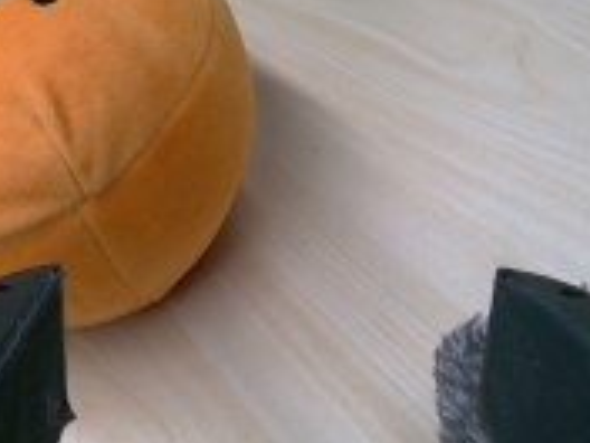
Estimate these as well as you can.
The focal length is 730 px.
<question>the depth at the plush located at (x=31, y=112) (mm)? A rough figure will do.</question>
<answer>152 millimeters.</answer>
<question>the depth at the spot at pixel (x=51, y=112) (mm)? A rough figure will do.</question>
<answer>153 millimeters.</answer>
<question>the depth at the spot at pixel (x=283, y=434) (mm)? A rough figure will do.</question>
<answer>180 millimeters.</answer>
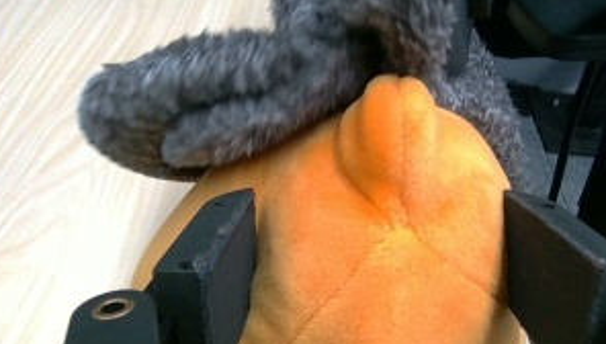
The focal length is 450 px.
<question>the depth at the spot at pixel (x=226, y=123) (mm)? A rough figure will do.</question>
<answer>103 millimeters.</answer>
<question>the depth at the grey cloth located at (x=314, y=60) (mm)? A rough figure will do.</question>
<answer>89 millimeters.</answer>
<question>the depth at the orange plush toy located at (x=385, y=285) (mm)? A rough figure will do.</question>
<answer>78 millimeters.</answer>
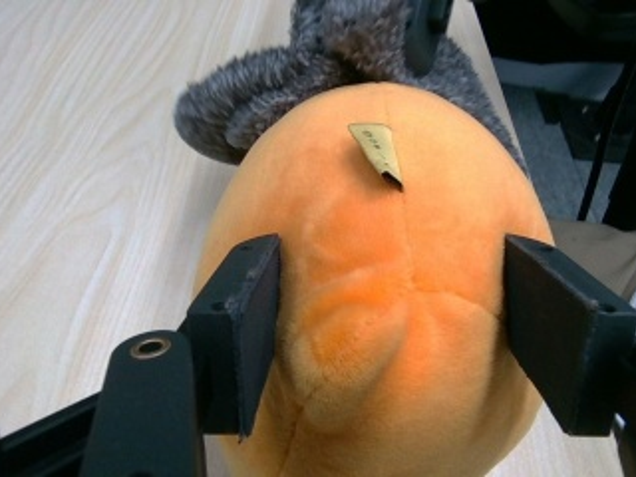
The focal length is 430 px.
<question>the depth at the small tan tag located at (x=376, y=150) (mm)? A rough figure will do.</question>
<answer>92 millimeters.</answer>
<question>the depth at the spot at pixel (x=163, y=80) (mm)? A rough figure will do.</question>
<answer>310 millimeters.</answer>
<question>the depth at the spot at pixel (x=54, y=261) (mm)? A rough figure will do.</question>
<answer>216 millimeters.</answer>
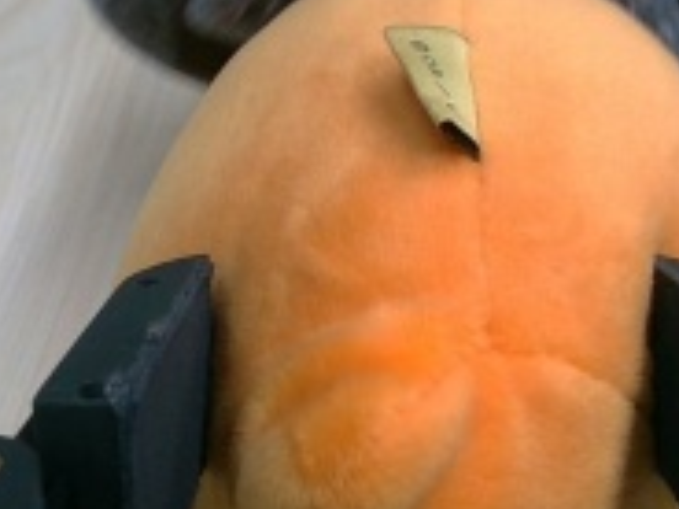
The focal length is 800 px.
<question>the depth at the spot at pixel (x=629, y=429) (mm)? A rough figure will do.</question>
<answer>88 millimeters.</answer>
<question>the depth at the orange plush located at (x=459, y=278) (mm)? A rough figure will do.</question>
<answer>86 millimeters.</answer>
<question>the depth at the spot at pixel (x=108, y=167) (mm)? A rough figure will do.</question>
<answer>235 millimeters.</answer>
